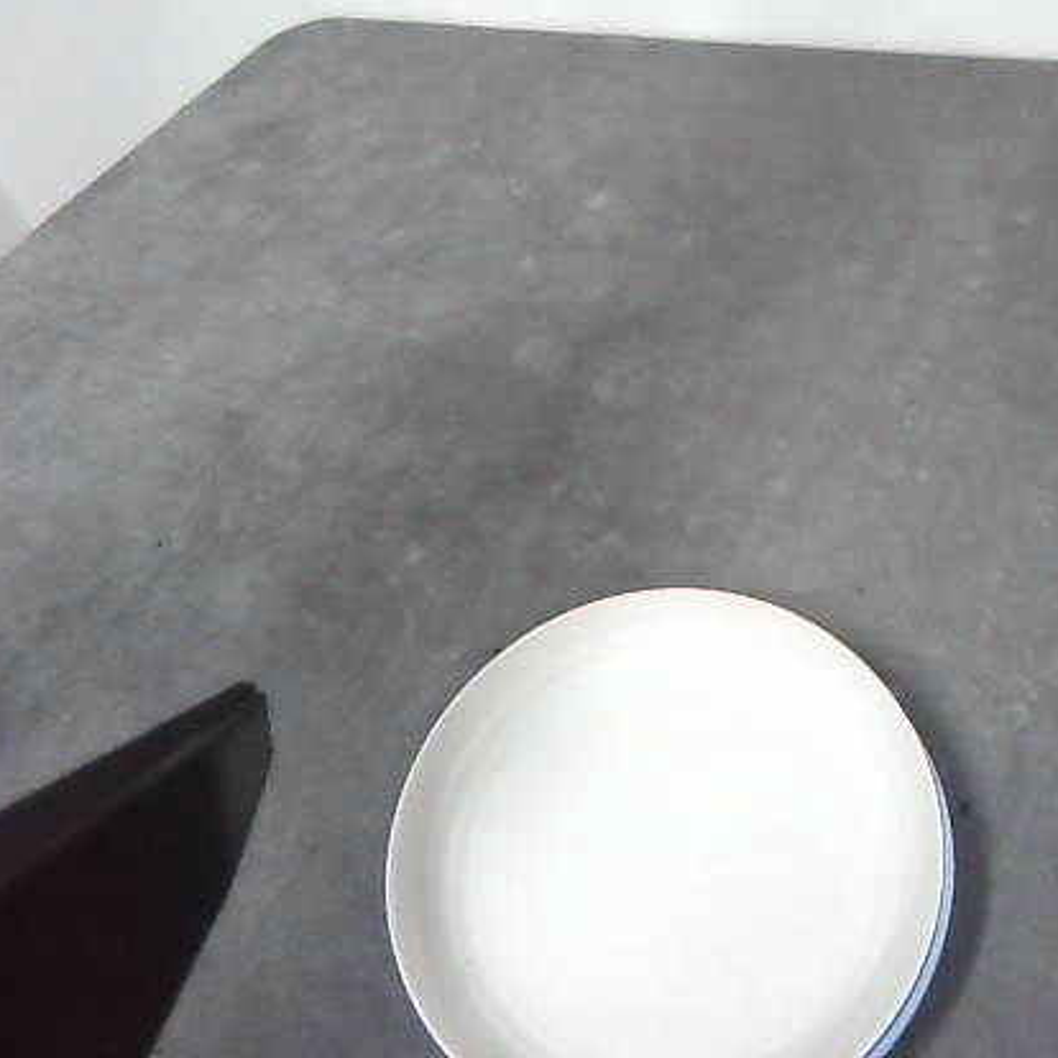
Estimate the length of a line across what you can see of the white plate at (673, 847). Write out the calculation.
Real size: about 20.9 cm
Edges: (394, 824), (946, 824)
Size in the image = 946 - 394 = 552 px
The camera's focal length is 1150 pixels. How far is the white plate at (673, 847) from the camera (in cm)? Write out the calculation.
Distance = focal length * real size / size in the image = 1150 * 20.9 / 552 = 43.5 cm
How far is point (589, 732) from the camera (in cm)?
47.6
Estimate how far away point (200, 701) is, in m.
0.54
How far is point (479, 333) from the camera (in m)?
0.68
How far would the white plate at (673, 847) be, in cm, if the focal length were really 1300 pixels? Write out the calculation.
Distance = focal length * real size / size in the image = 1300 * 20.9 / 552 = 49.2 cm
